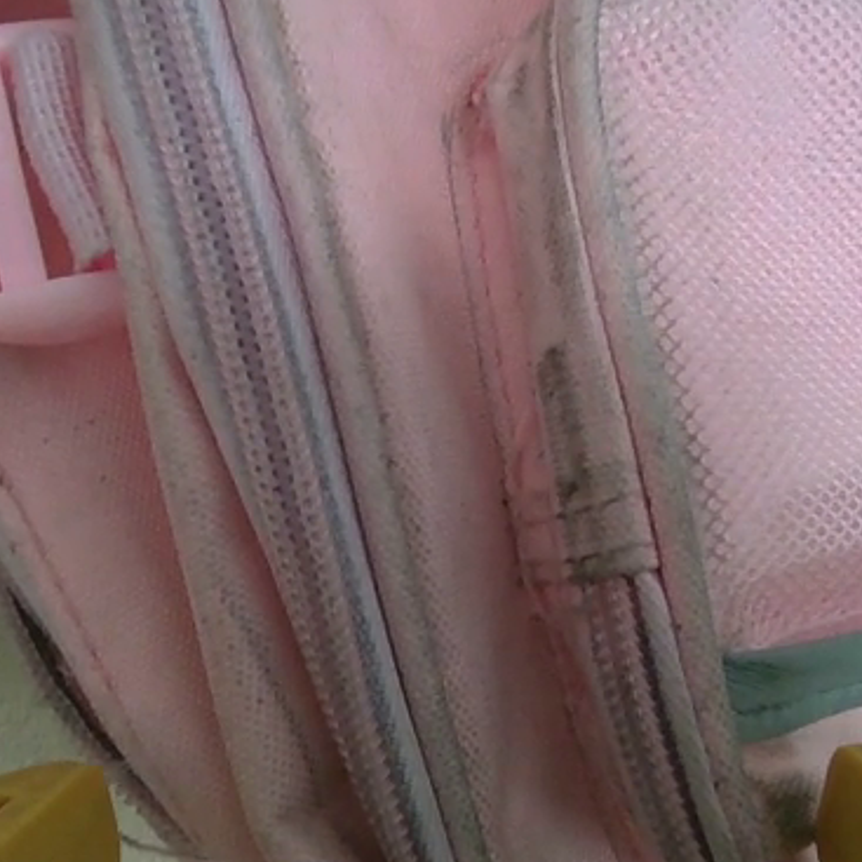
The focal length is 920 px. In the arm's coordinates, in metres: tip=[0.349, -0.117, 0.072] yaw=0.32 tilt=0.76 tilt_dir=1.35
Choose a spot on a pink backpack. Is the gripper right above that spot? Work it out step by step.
Pink backpack: pixel (562, 524)
Going straight down, the gripper lands at: (471, 806)
Offset right in the image ≈ 0.005 m
Offset up in the image ≈ 0.029 m
Image right, in the arm's axes = (cos(yaw), sin(yaw)) = (cos(0.32), sin(0.32)) = (0.949, 0.315)
Image up, in the arm's axes = (-sin(yaw), cos(yaw)) = (-0.315, 0.949)
Move = offset right × image right + offset up × image up = 0.005 × (0.949, 0.315) + 0.029 × (-0.315, 0.949) = (-0.004, 0.029) m
Goal = tip + move = (0.349, -0.117) + (-0.004, 0.029) = (0.345, -0.088) m
Length of the move = √((-0.004)² + 0.029²) = 0.029 m
Lined up (within 0.02 m)? 0.029 ≥ 0.02, so no
